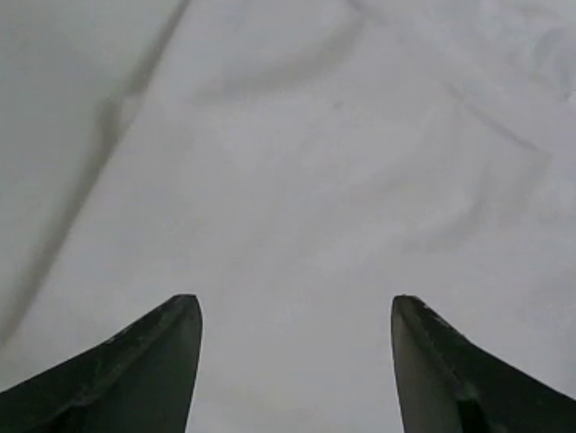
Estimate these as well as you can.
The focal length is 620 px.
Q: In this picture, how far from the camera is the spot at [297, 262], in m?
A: About 0.282 m.
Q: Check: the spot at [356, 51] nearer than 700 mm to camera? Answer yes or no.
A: Yes
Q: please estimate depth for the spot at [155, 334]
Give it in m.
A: That's 0.117 m.
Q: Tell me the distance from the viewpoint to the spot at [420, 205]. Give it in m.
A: Roughly 0.325 m from the viewpoint.
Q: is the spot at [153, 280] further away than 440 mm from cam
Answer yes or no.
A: No
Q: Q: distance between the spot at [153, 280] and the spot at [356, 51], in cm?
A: That's roughly 15.9 cm.
